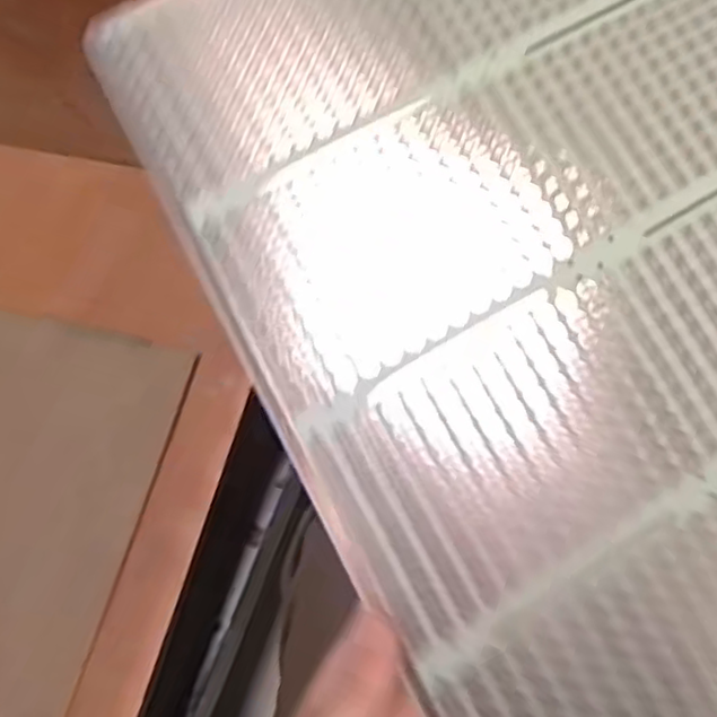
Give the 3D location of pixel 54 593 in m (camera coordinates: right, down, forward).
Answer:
(-0.215, 0.165, 0.694)

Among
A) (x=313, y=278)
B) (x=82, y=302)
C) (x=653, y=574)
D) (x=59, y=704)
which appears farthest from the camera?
(x=82, y=302)

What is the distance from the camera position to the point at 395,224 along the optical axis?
36.7 centimetres

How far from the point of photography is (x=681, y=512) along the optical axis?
33.4 cm

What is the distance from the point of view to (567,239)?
1.144ft

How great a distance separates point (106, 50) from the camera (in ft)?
1.306

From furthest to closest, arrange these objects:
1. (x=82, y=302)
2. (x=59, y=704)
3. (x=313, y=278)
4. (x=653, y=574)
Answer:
(x=82, y=302) > (x=59, y=704) > (x=313, y=278) > (x=653, y=574)

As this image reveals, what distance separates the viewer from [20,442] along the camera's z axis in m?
0.737

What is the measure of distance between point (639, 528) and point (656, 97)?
20.6 cm

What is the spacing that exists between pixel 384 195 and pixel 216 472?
36.2cm

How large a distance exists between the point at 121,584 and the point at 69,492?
8.9cm

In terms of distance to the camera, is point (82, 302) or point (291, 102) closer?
point (291, 102)

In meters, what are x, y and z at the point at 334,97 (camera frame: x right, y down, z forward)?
(-0.011, -0.130, 0.374)

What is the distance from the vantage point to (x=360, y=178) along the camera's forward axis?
37.0 centimetres

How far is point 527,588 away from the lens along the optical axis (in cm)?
34.6

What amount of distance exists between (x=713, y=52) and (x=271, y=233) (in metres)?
0.241

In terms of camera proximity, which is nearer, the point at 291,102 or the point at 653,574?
the point at 653,574

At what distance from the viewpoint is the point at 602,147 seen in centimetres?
34.8

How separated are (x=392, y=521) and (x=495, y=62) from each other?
224 mm

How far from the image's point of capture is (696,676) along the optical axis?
33.6 centimetres

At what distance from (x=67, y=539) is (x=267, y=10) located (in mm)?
473

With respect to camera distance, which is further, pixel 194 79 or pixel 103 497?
pixel 103 497

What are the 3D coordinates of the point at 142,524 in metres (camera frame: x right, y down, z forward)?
(-0.154, 0.118, 0.683)
